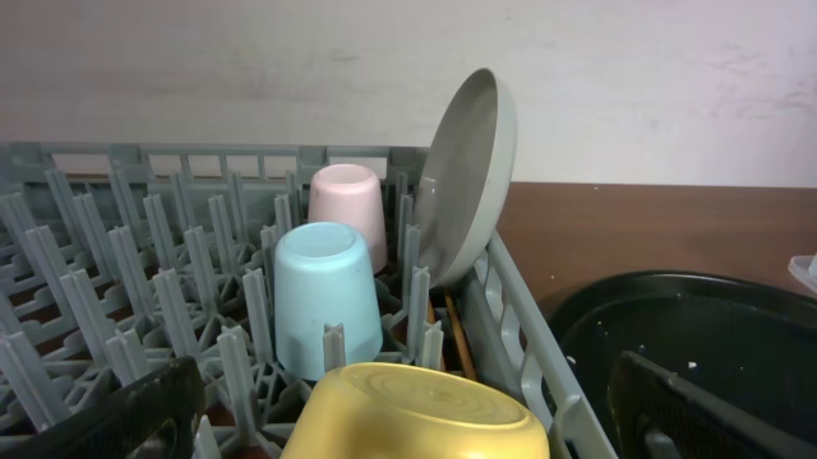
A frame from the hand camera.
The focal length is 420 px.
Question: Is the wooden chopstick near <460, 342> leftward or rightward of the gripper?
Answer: right

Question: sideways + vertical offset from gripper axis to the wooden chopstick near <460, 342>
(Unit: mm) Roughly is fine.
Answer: right 38 mm and down 141 mm

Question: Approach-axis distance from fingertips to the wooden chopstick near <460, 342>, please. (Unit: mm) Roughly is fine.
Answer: 173 mm

